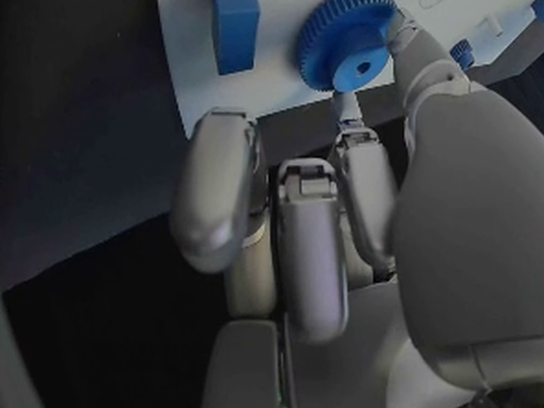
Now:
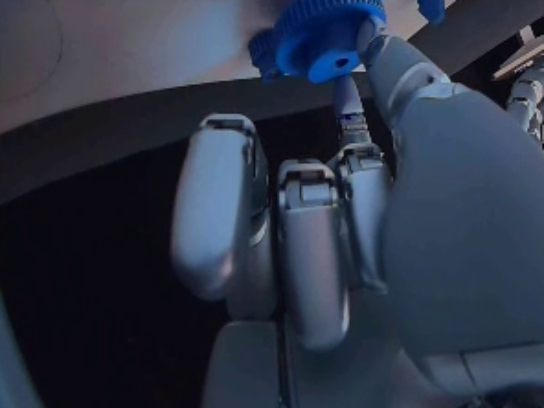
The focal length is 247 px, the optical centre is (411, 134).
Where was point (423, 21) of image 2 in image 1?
[530, 20]
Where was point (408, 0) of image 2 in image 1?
[527, 9]
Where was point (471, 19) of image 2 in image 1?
out of view
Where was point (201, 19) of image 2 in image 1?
[441, 34]
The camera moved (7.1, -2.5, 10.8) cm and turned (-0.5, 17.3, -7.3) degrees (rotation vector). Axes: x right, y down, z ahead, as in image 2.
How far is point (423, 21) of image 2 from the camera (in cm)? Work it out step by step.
In image 1: (530, 20)
Lens distortion: too large to triangulate
Depth ≈ 23.0 cm
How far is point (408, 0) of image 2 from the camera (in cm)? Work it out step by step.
In image 1: (527, 9)
Lens distortion: too large to triangulate
Depth ≈ 18.3 cm
